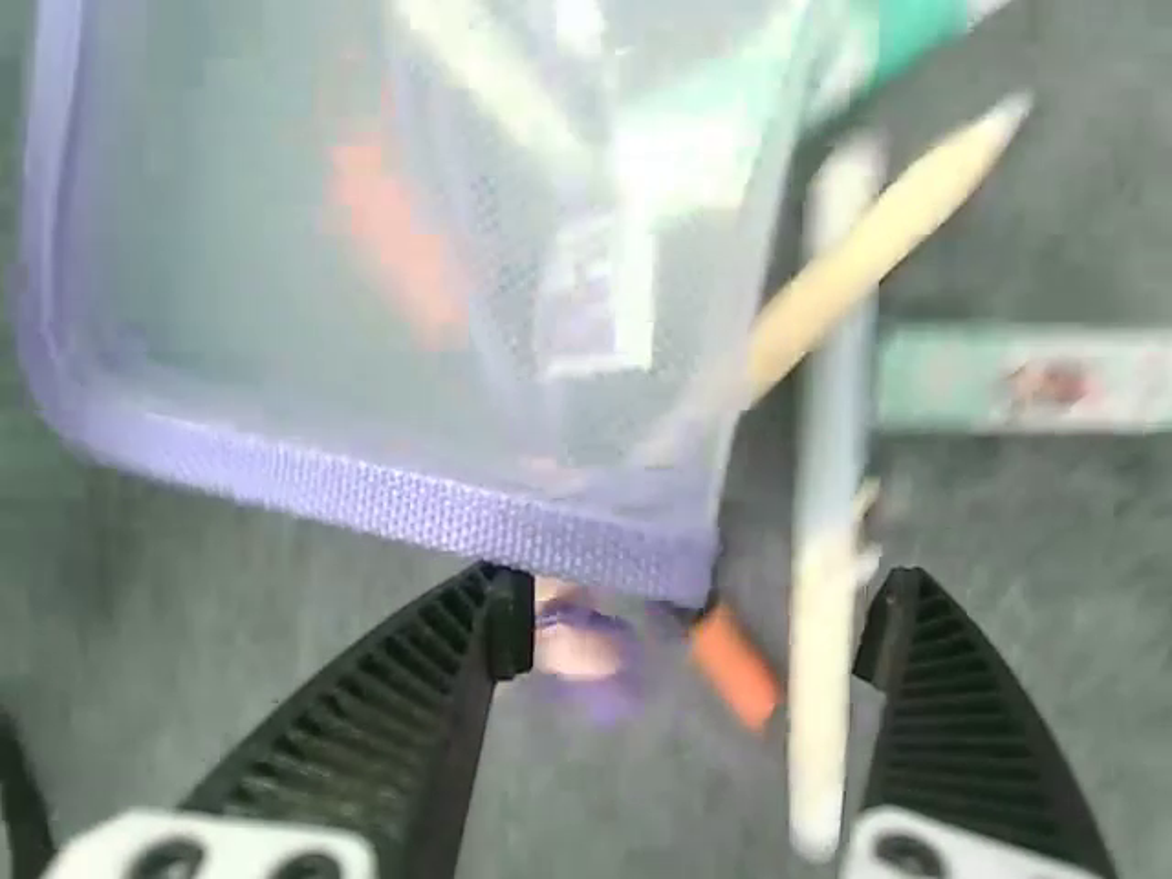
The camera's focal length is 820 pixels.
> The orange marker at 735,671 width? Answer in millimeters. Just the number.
13
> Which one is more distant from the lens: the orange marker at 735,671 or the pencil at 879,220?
orange marker
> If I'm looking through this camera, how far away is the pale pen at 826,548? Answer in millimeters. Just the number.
162
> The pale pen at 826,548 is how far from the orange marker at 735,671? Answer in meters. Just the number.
0.032
